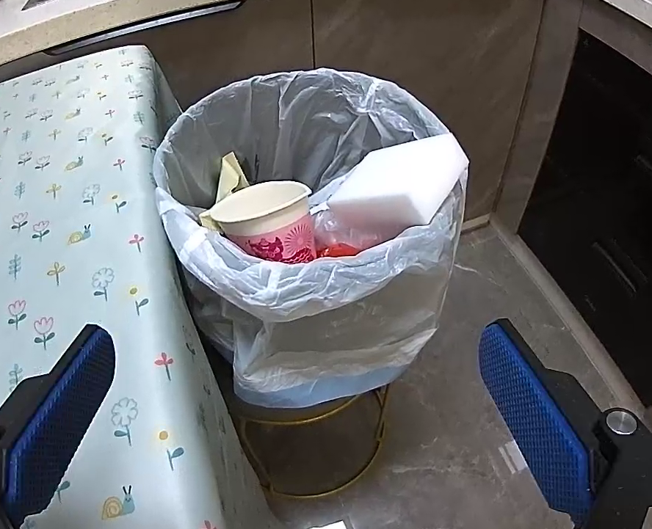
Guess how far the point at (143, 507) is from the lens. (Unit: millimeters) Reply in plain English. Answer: Maybe 186 mm.
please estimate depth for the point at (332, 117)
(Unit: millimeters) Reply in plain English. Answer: The point at (332, 117) sits about 456 mm away.
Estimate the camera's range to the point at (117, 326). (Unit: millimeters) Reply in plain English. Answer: Depth: 251 mm.
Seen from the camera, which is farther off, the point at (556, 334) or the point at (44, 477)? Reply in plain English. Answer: Probably the point at (556, 334).
